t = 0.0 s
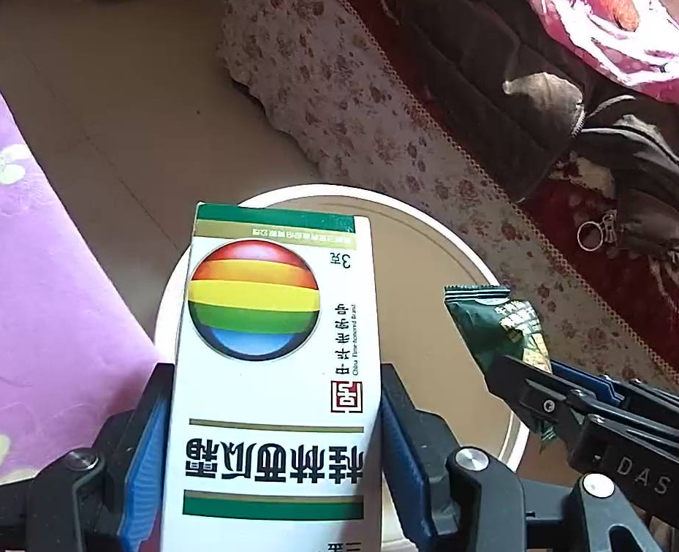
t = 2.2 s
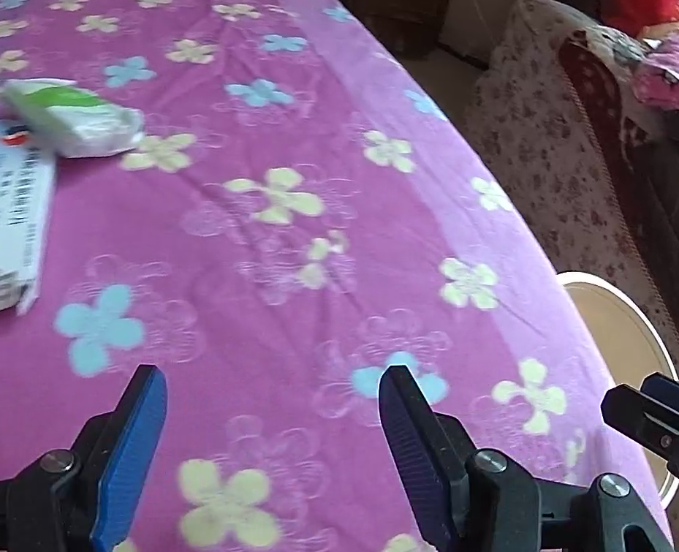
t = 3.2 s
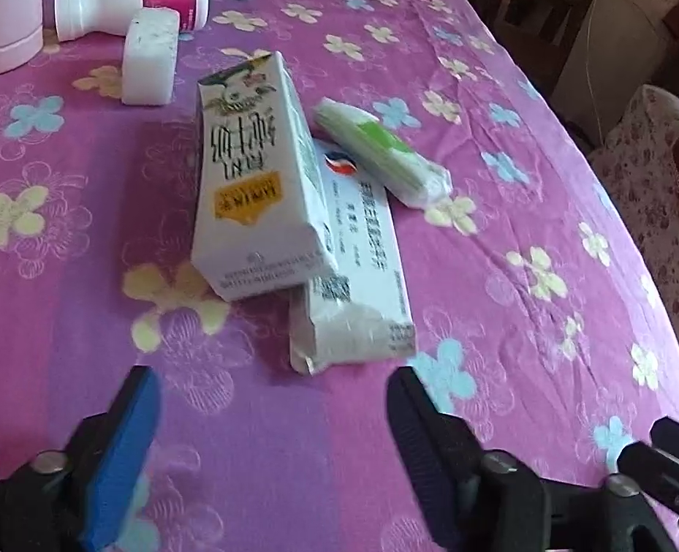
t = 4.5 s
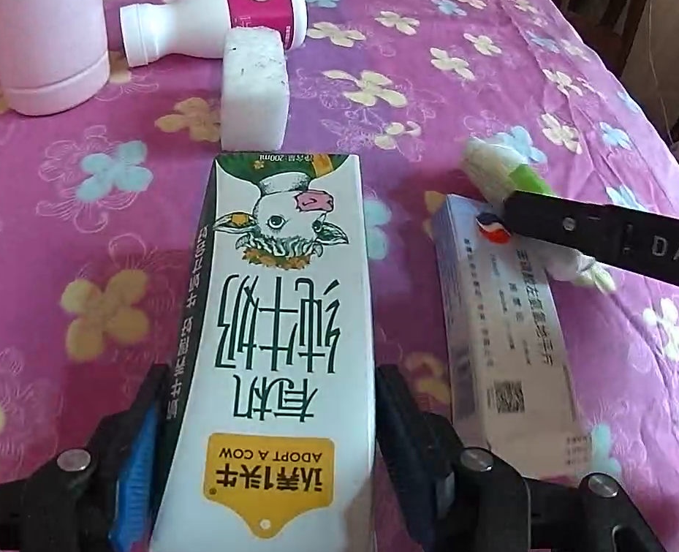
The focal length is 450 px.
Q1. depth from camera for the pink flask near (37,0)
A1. 14.2cm from the camera.

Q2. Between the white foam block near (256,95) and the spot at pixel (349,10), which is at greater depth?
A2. That's the spot at pixel (349,10).

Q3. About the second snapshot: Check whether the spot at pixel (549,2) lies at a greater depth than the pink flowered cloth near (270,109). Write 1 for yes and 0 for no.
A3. 1

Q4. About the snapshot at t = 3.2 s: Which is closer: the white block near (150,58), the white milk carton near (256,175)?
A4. The white milk carton is the nearer one.

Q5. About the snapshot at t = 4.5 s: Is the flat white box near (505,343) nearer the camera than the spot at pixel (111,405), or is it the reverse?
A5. The spot at pixel (111,405) is closest.

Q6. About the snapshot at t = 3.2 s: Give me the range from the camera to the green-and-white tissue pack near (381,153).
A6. Maybe 22.3cm.

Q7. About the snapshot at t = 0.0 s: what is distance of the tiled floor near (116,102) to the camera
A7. It's about 80.2cm away.

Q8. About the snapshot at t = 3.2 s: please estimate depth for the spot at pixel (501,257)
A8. The depth is 26.2cm.

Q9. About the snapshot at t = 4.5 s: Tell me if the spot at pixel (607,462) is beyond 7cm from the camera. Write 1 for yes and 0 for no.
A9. 1

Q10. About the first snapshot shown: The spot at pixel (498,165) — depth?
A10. Maybe 49.8cm.

